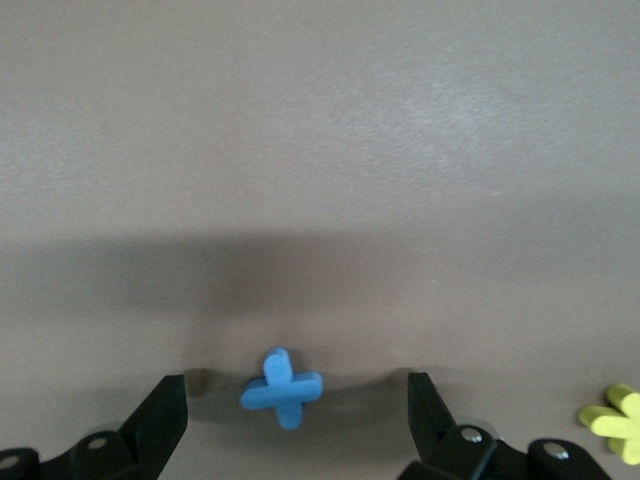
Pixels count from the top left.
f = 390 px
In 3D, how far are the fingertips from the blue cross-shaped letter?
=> 2.3 centimeters
